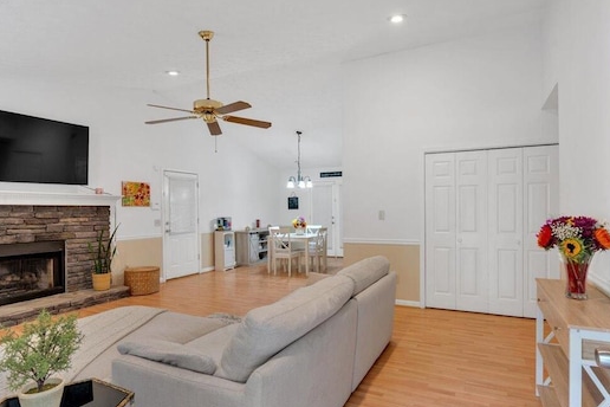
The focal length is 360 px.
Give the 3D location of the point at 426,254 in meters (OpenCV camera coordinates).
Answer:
(1.56, 0.66, 4.48)

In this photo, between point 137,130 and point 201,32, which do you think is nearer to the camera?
point 201,32

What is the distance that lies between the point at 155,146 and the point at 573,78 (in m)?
5.94

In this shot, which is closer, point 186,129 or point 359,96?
point 359,96

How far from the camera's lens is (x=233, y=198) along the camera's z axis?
826 centimetres

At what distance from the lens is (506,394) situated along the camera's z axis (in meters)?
2.32

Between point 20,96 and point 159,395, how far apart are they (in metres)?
4.82

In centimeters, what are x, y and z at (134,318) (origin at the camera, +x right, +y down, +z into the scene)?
(-134, 91, 293)

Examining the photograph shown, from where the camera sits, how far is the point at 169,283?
641cm

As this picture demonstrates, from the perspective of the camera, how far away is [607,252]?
1.96 metres

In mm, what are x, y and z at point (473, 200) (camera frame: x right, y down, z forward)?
(2065, -35, 4227)

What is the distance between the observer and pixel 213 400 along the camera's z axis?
1.47m

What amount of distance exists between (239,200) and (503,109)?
19.4 feet

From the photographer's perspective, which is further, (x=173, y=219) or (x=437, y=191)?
(x=173, y=219)

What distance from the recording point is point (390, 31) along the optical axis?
3.98 meters

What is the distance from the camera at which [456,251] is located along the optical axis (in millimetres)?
4318

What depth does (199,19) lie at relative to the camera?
11.6ft

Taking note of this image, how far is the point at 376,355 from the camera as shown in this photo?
2804mm

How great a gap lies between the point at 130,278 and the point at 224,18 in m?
3.97

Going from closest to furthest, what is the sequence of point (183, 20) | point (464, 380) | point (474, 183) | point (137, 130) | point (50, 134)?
point (464, 380), point (183, 20), point (474, 183), point (50, 134), point (137, 130)

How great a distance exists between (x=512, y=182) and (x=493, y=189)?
217 mm

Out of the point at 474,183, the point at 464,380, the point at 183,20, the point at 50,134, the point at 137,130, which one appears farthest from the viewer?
the point at 137,130

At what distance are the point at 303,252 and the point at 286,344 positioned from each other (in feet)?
18.1
